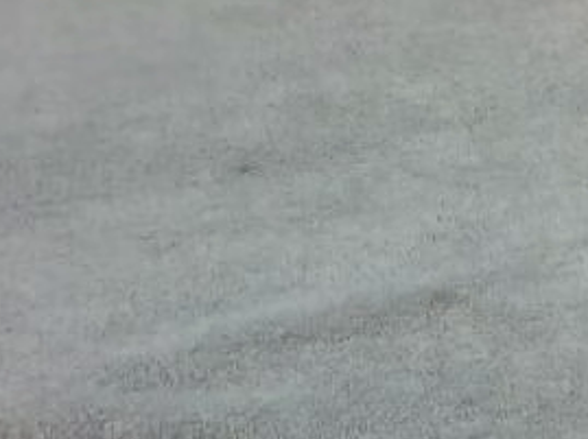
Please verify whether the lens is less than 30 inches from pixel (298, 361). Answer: Yep
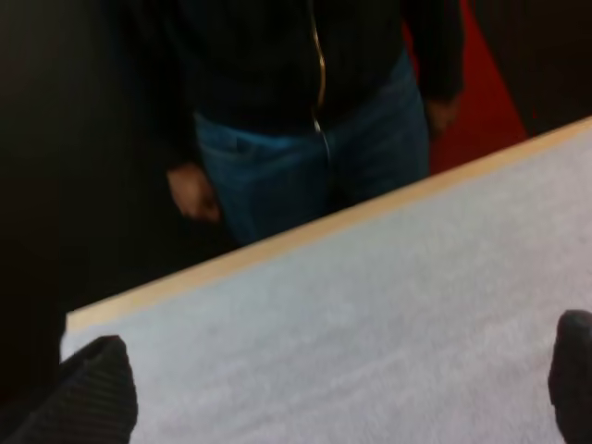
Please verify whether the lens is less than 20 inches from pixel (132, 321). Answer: Nope
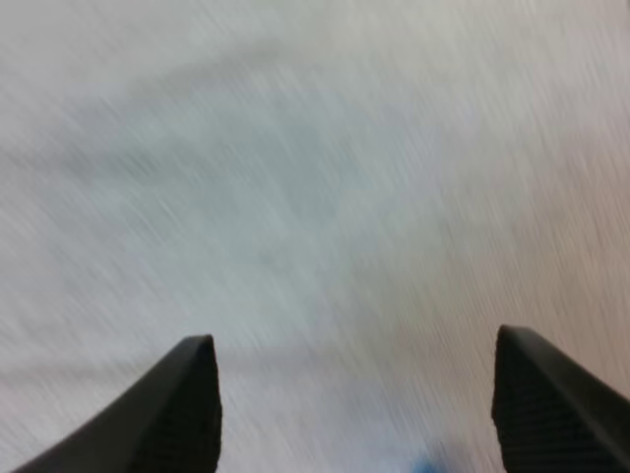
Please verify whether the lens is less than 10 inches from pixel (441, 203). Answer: Nope
